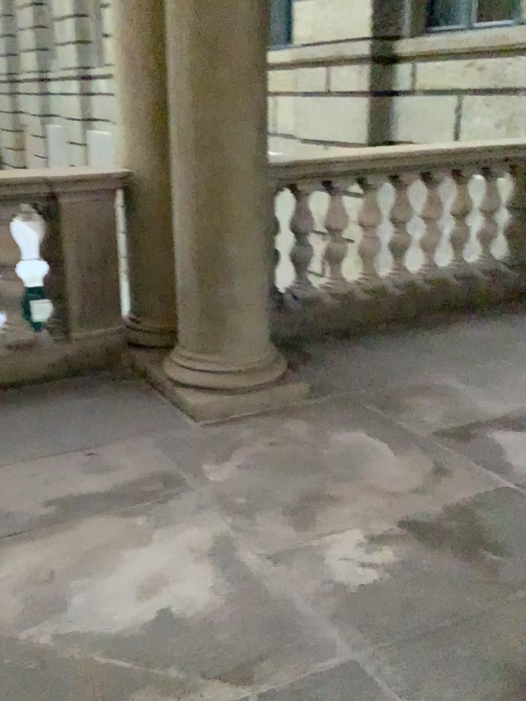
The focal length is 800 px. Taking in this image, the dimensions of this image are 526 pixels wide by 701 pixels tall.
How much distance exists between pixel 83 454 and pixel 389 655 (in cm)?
153

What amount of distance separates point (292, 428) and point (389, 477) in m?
0.54

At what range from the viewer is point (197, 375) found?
3488 millimetres

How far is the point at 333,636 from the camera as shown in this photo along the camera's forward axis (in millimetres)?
2101

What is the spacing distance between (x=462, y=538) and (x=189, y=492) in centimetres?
93

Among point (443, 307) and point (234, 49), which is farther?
point (443, 307)

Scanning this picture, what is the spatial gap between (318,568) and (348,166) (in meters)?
2.67

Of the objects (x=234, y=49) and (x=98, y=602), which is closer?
(x=98, y=602)

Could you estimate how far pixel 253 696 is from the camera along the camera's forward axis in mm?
1889

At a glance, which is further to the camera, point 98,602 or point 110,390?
point 110,390

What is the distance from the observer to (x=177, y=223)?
3349mm

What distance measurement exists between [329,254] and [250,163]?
4.68 feet

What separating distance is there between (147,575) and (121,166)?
221 centimetres

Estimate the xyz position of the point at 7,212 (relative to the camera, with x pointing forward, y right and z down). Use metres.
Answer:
(3.65, -1.18, -0.64)

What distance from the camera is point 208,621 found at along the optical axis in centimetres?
215

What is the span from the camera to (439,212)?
16.2ft

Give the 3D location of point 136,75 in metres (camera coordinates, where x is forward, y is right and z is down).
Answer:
(3.67, -0.58, -1.27)

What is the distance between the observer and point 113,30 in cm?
368

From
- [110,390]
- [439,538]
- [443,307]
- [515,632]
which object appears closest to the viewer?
[515,632]

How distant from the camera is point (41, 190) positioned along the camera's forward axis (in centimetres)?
367

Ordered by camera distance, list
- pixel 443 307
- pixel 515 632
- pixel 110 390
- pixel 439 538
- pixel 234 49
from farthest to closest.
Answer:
pixel 443 307
pixel 110 390
pixel 234 49
pixel 439 538
pixel 515 632

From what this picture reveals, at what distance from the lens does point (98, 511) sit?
270cm

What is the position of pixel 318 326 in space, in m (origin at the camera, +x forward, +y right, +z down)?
(4.57, 0.31, -0.14)
